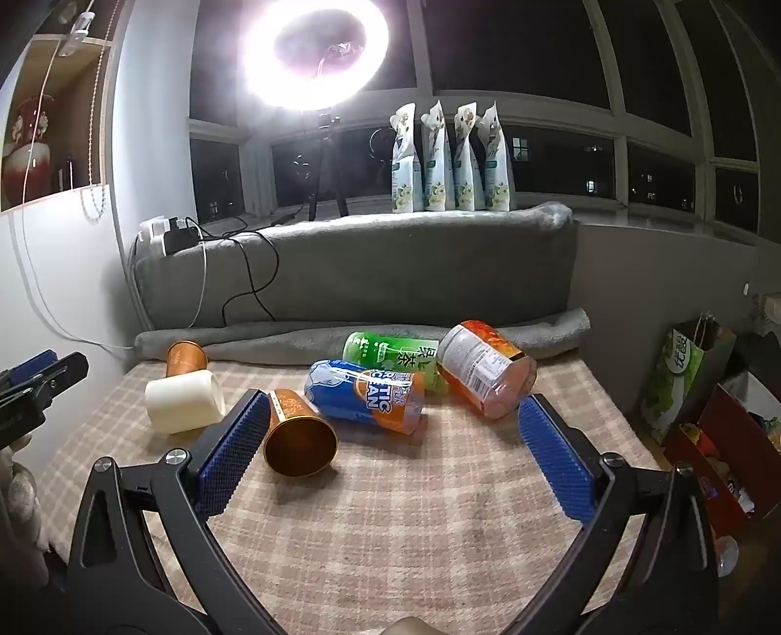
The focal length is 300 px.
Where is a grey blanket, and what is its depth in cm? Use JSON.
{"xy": [261, 342], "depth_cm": 44.2}
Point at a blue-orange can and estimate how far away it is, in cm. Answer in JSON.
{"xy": [348, 391], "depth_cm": 29.9}
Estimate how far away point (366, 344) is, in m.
0.368
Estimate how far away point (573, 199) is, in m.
1.052
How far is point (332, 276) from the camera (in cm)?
44.1
